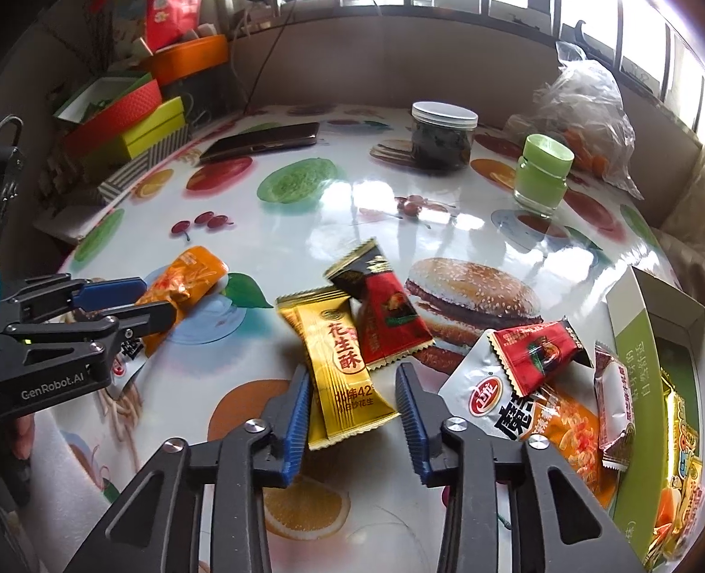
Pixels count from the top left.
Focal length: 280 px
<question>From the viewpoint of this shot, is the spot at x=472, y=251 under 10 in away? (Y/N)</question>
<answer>Y</answer>
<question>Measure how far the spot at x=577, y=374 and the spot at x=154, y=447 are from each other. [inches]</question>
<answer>Around 9.4 in</answer>
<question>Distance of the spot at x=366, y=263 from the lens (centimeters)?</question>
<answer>Around 13.9 cm</answer>
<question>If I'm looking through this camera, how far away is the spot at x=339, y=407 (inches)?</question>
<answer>Around 3.9 in</answer>
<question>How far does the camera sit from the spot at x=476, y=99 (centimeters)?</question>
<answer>Around 38.8 cm</answer>
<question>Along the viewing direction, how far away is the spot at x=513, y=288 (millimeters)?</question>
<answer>Around 158 mm</answer>
